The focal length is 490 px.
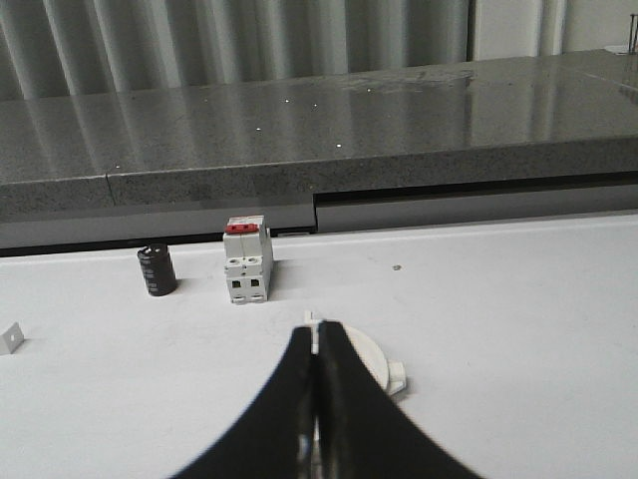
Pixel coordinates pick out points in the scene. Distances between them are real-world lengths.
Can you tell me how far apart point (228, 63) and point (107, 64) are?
0.275 metres

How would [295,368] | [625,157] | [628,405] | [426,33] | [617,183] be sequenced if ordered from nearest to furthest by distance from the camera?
[295,368], [628,405], [625,157], [617,183], [426,33]

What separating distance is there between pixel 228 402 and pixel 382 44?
909mm

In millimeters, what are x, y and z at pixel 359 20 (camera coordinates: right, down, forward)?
(93, -443, 1057)

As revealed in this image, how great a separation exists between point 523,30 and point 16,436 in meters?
1.108

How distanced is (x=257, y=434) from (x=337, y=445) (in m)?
0.012

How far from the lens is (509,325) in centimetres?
40.7

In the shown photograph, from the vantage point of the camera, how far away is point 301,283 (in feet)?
1.624

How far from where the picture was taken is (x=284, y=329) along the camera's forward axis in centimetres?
43.1

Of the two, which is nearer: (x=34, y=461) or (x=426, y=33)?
(x=34, y=461)

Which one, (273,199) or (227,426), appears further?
(273,199)

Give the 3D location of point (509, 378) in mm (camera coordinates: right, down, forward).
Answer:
(139, 108, 354)

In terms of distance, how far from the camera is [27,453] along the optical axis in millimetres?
335

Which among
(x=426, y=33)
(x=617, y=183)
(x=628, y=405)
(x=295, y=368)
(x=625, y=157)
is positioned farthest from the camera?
(x=426, y=33)

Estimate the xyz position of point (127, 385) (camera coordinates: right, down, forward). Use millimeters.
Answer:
(-147, 123, 387)

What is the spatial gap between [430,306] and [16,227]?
1.636 feet

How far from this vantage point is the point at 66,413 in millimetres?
365

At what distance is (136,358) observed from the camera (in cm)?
41.4

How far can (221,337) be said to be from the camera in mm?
429

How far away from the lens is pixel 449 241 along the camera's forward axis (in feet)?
1.780

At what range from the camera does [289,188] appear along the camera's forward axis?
21.75 inches

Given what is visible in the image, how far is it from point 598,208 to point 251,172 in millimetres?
399

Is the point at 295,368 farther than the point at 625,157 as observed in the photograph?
No
